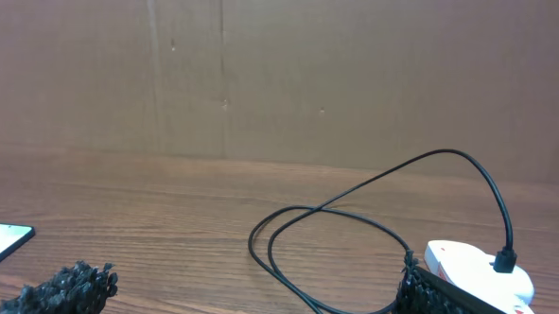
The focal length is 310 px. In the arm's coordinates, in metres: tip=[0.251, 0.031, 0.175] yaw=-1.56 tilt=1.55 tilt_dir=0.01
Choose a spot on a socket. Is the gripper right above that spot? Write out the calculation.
Socket: at (483, 268)
Going straight down, the gripper lands: below the image
Error right in the image ≈ 0.212 m
Error up in the image ≈ 0.143 m
Image right, in the arm's axes = (cos(yaw), sin(yaw)) = (cos(-1.56), sin(-1.56)) = (0.011, -1.000)
Image up, in the arm's axes = (-sin(yaw), cos(yaw)) = (1.000, 0.011)
Move = error right × image right + error up × image up = 0.212 × (0.011, -1.000) + 0.143 × (1.000, 0.011) = (0.145, -0.210) m
Goal = tip + move = (0.251, 0.031) + (0.145, -0.210) = (0.396, -0.179) m
Distance to move = √(0.145² + (-0.210)²) = 0.255 m
Lined up (within 0.02 m)? 0.255 ≥ 0.02, so no
